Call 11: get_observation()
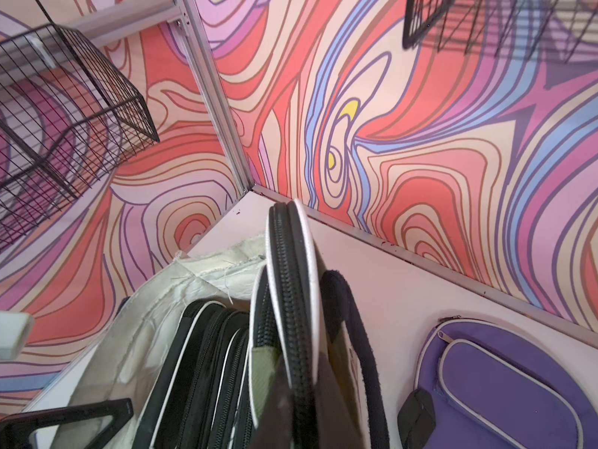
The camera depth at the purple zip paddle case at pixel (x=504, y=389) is 0.310m.
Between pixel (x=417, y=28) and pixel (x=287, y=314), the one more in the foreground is pixel (x=287, y=314).
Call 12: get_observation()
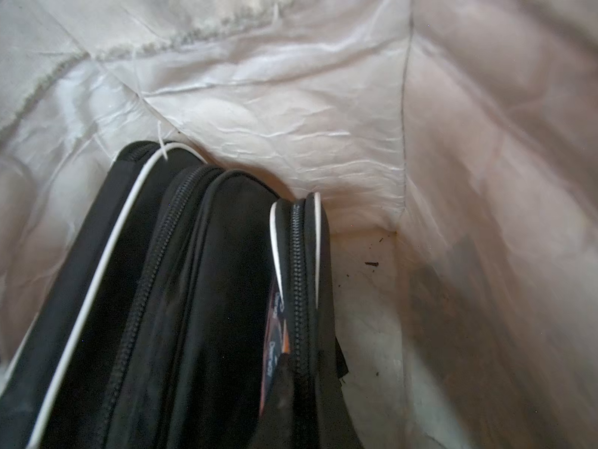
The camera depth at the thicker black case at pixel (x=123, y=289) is 0.104m.
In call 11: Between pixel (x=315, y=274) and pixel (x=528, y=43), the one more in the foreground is pixel (x=315, y=274).
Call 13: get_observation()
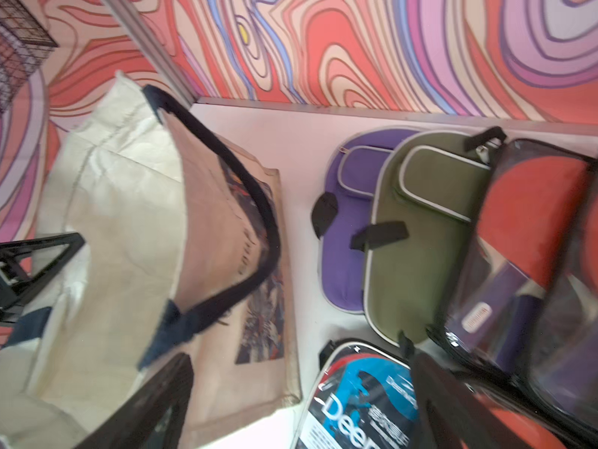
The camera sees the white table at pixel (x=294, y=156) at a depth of 0.496m.
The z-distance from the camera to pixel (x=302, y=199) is 0.448m.
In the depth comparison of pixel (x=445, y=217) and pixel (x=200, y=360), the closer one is pixel (x=200, y=360).
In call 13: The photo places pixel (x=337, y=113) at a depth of 0.523m.
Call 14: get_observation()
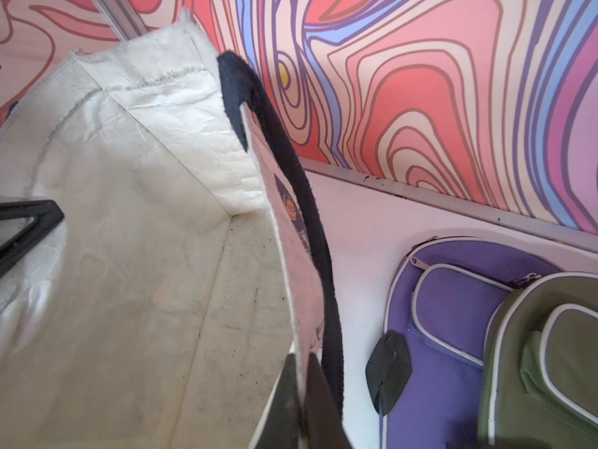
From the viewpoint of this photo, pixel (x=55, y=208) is 0.190m away.
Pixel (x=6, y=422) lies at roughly 0.169m from the camera.
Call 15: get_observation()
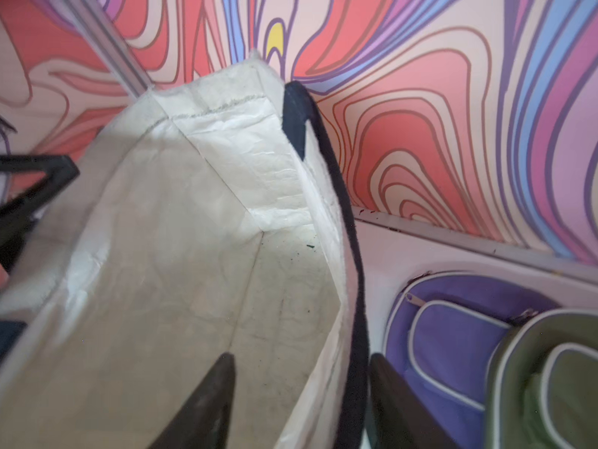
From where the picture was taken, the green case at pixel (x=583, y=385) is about 0.194m away.
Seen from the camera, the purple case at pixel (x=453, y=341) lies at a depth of 0.250m.
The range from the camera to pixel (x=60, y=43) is 0.369m.
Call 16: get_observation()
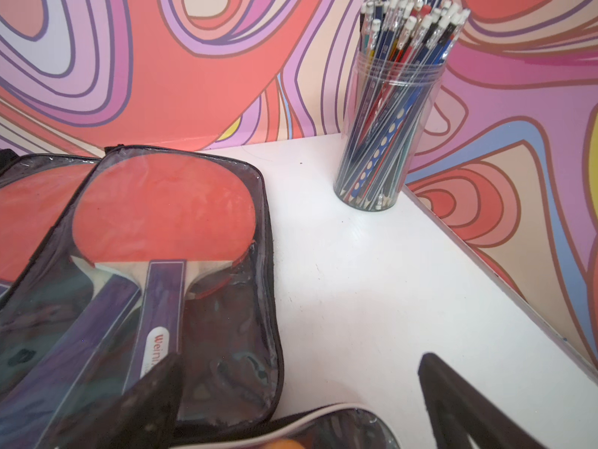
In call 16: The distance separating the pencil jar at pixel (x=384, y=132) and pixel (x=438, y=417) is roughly 0.228m.
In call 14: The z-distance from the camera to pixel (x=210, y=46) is 0.187m.
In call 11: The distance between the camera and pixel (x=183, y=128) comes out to 0.520m.
